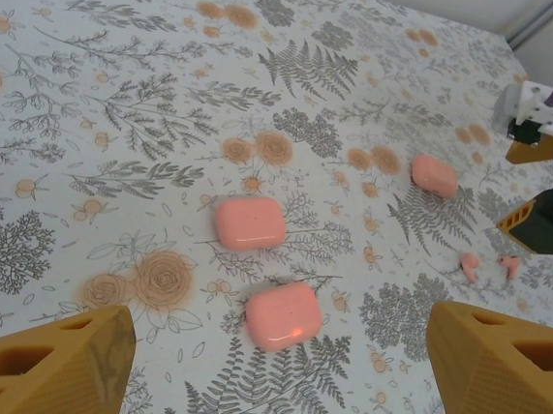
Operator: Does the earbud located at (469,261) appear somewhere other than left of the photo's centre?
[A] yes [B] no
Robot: [A] yes
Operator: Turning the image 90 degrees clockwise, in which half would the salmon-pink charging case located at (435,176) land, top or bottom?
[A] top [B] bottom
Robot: [B] bottom
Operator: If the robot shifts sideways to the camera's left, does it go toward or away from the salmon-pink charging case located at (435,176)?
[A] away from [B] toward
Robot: [A] away from
